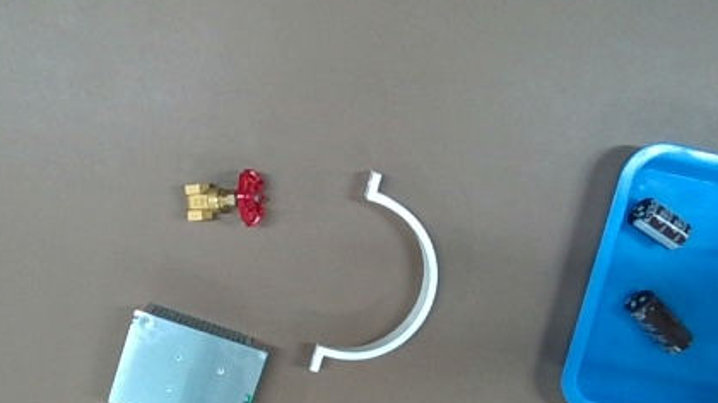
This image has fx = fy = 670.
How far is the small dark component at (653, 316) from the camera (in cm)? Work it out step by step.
Physical size ≈ 7.0 cm
Opposite edges: (633, 294), (684, 349)
Size in pixels = √((684 - 633)² + (349 - 294)²) = 75 px
Depth = focal length × physical size / size in pixels = 670 × 7.0 / 75 = 62.5 cm
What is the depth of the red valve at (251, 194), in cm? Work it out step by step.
Physical size ≈ 5.1 cm
Opposite edges: (251, 169), (251, 226)
Size in pixels = 226 - 169 = 57 px
Depth = focal length × physical size / size in pixels = 670 × 5.1 / 57 = 59.9 cm
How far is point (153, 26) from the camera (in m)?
0.610
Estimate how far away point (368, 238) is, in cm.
63.9
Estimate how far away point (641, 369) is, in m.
0.655
